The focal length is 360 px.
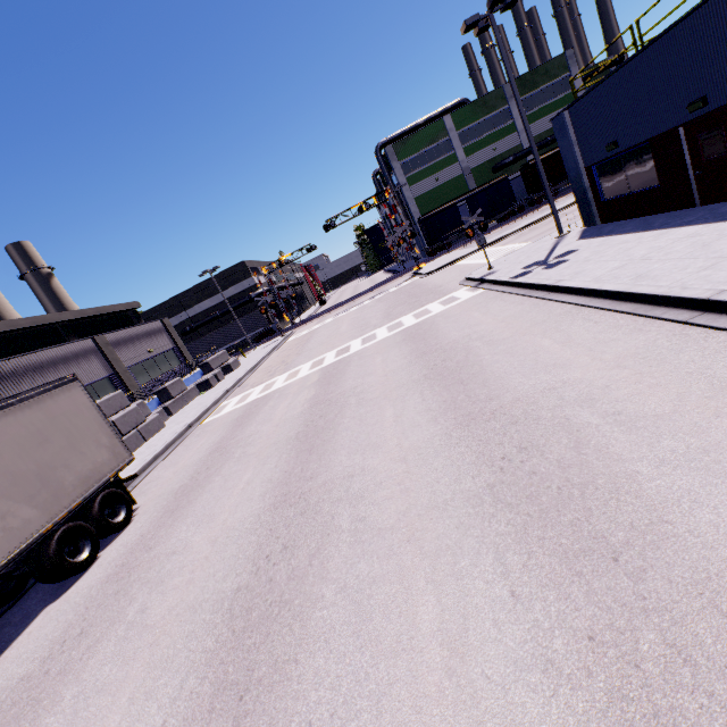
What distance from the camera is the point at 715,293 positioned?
591 cm

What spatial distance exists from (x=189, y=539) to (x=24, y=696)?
2.73 m

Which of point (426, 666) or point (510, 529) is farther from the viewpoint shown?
point (510, 529)

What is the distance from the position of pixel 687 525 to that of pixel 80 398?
12.2 m

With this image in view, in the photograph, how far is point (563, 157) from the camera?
16.1 meters

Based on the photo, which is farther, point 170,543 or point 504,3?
point 504,3

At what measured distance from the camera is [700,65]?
9.64 metres

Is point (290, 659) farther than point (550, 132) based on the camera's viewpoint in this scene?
No

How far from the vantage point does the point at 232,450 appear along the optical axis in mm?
11188

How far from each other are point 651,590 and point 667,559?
33 centimetres

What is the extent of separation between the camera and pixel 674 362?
5.25 meters

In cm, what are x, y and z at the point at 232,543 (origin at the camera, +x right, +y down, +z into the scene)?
(-226, 310, 625)

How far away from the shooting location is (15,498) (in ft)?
23.8

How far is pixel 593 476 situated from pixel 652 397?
1669mm

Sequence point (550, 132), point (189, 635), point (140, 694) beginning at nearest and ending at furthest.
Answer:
1. point (140, 694)
2. point (189, 635)
3. point (550, 132)

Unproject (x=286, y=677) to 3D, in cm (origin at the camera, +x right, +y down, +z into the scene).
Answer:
(-75, 306, 354)

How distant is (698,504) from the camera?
10.7 feet

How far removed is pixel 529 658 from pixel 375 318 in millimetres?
20734

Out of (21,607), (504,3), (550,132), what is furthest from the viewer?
(550,132)

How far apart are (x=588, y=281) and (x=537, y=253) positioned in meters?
7.55

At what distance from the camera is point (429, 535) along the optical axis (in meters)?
4.37

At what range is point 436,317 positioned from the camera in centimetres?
1512

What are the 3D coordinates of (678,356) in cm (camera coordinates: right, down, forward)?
(463, -11, 534)
